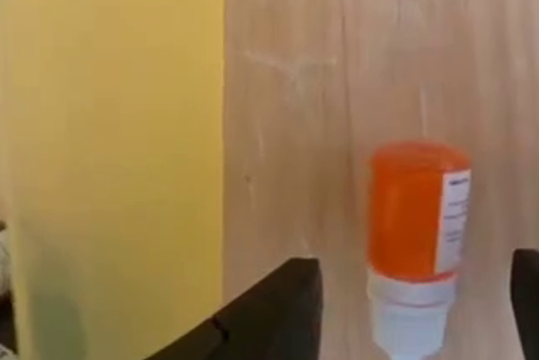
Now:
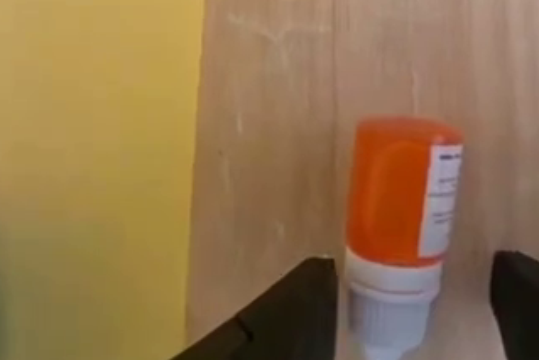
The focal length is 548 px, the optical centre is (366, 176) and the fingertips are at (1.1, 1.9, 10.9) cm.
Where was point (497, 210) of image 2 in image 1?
[504, 214]
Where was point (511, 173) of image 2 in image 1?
[515, 180]
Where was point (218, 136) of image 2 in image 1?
[243, 163]
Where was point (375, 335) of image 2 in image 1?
[399, 342]
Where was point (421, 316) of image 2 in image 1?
[440, 324]
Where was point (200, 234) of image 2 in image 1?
[234, 249]
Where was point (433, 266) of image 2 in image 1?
[448, 279]
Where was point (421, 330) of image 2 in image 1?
[440, 337]
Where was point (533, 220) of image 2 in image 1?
[538, 223]
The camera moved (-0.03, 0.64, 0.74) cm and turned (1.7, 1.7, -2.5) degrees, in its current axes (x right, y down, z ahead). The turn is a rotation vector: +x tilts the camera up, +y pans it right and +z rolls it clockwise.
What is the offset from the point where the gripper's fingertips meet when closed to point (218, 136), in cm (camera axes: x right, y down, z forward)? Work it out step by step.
In image 1: (243, 163)
Lens distortion: small
Corrected for the turn = (243, 163) rotated by (-1.7, -1.7, 2.5) degrees = (226, 173)
Parallax in y = 173 - 136 = 37 px
Pixels from centre = 173 - 176 = -3 px
Depth = (focal length * move down - pixels from centre * move ahead) / parallax = (548 * 0.64 - (-3) * 0.74) / 37 = (350.72 - (-2.22)) / 37 = 352.94 / 37 = 9.5 cm
Right of the camera = (x - centre x) * depth / focal length = (218 - 366) * 9.5 / 548 = -2.6 cm
Down from the camera = (y - centre y) * depth / focal length = (136 - 176) * 9.5 / 548 = -0.7 cm
From the fingertips = (right, down, depth) - fingertips = (-2.6, -0.7, 9.5) - (1.1, 1.9, 10.9) = (-3.7, -2.6, -1.4) cm
Is that point where the fingertips would close? no
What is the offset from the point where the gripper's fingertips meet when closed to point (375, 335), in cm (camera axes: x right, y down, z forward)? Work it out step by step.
In image 1: (399, 342)
Lens distortion: small
Corrected for the turn = (399, 342) rotated by (-1.7, -1.7, 2.5) degrees = (375, 361)
Parallax in y = 361 - 335 = 26 px
Pixels from centre = 361 - 176 = 185 px
Depth = (focal length * move down - pixels from centre * move ahead) / parallax = (548 * 0.64 - 185 * 0.74) / 26 = (350.72 - 136.9) / 26 = 213.82 / 26 = 8.2 cm
Right of the camera = (x - centre x) * depth / focal length = (375 - 366) * 8.2 / 548 = 0.1 cm
Down from the camera = (y - centre y) * depth / focal length = (335 - 176) * 8.2 / 548 = 2.4 cm
From the fingertips = (right, down, depth) - fingertips = (0.1, 2.4, 8.2) - (1.1, 1.9, 10.9) = (-1.0, 0.5, -2.7) cm
Is that point where the fingertips would close? maybe
